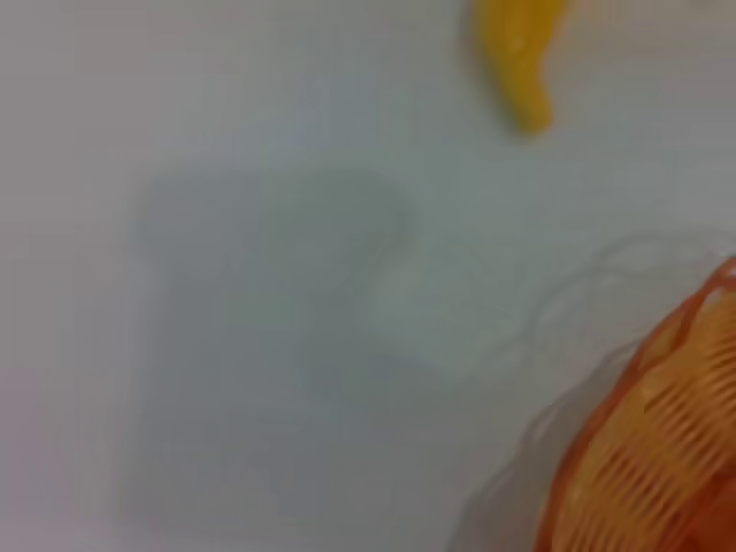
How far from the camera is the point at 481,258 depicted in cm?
27.0

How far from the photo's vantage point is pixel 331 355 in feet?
0.857

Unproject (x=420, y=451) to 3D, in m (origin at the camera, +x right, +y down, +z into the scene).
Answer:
(0.021, 0.061, 0.248)

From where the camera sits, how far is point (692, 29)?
29.7 cm

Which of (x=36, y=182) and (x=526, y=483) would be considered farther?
(x=36, y=182)

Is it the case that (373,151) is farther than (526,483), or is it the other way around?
(373,151)

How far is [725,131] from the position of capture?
0.282 meters

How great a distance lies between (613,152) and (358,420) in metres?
0.147

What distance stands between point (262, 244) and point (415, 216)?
62 mm

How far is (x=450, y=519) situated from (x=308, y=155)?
151mm

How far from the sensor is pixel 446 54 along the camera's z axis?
301 millimetres

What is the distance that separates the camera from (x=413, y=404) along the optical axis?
25.4 cm

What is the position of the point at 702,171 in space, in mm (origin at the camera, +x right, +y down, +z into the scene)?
(133, -42, 276)

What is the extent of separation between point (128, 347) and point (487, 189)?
152 millimetres

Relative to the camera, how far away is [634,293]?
26.0cm

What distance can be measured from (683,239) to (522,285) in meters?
0.063

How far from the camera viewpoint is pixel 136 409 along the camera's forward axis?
0.259 m

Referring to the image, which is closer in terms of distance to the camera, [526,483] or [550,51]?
[526,483]

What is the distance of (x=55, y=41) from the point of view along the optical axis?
31.5 cm

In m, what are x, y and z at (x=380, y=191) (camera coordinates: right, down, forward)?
(0.008, -0.036, 0.282)

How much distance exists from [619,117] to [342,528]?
0.633ft
